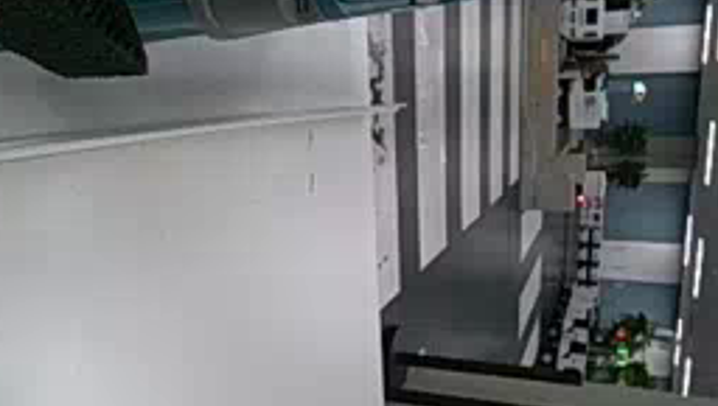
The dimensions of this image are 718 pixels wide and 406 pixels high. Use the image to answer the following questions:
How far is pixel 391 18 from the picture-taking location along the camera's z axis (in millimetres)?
2788

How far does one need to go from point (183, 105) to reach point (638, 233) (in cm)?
1419.4

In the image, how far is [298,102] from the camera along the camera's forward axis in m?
0.506

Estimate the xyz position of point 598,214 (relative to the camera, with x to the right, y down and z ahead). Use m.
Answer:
(5.240, 0.253, 13.163)

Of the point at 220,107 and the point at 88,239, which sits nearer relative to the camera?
the point at 88,239

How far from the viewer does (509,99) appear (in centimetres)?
560.1

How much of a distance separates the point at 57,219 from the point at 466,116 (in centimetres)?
399.5

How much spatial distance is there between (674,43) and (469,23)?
10367 mm

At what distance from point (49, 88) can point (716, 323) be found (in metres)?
10.532

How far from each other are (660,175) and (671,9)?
3.366m

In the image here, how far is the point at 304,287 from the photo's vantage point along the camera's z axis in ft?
1.698

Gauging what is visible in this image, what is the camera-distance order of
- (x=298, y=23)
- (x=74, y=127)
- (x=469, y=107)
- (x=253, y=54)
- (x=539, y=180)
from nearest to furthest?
(x=298, y=23), (x=74, y=127), (x=253, y=54), (x=469, y=107), (x=539, y=180)

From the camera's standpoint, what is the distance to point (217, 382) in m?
0.407

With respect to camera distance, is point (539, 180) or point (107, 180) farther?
point (539, 180)

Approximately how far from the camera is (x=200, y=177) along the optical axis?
390 millimetres

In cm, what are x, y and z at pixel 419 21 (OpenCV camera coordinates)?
(30.8, -91.9, 315.0)

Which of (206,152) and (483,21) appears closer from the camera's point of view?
(206,152)

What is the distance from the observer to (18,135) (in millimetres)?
267

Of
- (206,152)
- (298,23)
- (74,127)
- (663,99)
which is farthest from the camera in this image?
(663,99)

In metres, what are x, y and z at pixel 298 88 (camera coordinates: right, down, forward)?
(-0.049, -0.093, 0.505)

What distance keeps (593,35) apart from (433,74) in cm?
601.9

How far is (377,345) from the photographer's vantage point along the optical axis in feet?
2.215

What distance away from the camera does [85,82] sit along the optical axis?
30.9cm
